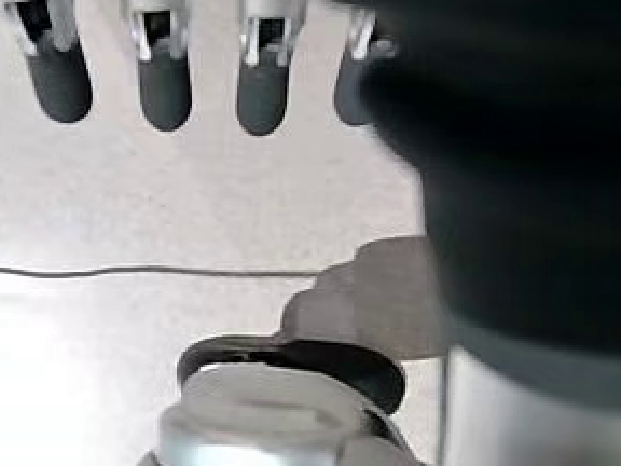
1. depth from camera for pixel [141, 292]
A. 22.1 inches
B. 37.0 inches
A
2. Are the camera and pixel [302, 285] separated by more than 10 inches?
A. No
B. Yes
B
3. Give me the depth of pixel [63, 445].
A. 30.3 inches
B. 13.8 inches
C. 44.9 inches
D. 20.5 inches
D
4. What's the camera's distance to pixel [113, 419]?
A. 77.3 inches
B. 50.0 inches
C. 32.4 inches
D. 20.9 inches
D
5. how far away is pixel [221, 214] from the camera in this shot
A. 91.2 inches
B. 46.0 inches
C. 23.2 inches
C
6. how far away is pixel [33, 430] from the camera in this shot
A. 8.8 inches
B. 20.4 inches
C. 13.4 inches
B
